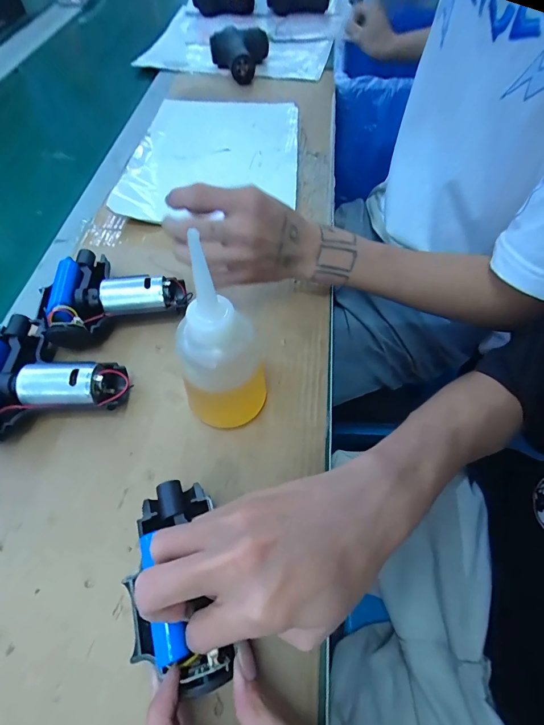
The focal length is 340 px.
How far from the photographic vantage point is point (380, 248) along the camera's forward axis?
1.071 feet

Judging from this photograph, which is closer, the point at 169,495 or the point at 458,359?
the point at 169,495

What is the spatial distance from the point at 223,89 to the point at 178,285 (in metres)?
0.513

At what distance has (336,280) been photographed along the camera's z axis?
0.341 meters

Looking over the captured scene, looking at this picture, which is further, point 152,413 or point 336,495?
point 152,413

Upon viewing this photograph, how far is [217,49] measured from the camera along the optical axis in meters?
0.618

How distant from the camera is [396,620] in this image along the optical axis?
368mm

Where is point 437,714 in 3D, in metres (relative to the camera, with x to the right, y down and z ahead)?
(0.157, 0.335, 0.327)

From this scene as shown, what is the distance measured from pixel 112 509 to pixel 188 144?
1.604 ft

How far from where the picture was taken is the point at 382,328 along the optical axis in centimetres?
53.2

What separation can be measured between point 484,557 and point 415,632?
0.349 feet

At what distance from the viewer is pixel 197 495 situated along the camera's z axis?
23.9 cm

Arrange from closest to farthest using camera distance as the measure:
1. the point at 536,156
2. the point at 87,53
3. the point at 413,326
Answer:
the point at 536,156
the point at 413,326
the point at 87,53

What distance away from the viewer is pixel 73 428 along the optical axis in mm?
290

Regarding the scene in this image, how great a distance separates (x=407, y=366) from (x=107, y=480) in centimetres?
45.0

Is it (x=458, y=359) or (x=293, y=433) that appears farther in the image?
(x=458, y=359)

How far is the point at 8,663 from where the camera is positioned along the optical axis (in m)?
0.213

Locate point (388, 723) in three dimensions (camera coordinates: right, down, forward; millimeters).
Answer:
(117, 360, 342)

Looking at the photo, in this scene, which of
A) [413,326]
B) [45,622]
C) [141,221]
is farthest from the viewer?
[413,326]

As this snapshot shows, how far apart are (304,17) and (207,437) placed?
92.2 cm

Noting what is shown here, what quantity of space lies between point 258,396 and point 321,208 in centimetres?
26.8

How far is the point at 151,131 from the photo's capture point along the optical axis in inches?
20.23

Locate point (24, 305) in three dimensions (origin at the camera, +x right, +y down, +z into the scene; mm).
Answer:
(-275, -63, 381)
